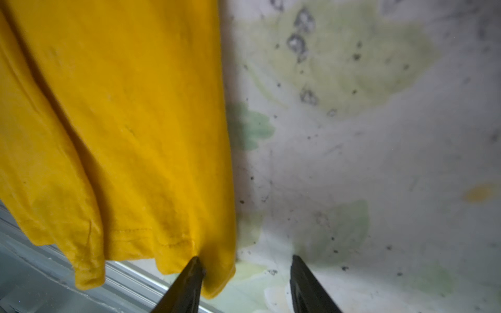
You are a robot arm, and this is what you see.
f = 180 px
### The metal rail at x=137, y=281 - right of the hand or not? Yes or no?
No.

### The gripper needs to line up with the mustard-yellow t-shirt at x=129, y=129; what side-to-side move does that take (inches)?
left: 2.1

### As the gripper's camera sees it, which way, up or down, to aim at the metal rail at x=137, y=281?
down

### In this picture, how far from the camera is the metal rail at x=137, y=281 (inches)? Digits only.
6.8

### In the gripper's own coordinates, how far up or down is the mustard-yellow t-shirt at x=129, y=129 from its approach axis (inches)?
up: 2.6

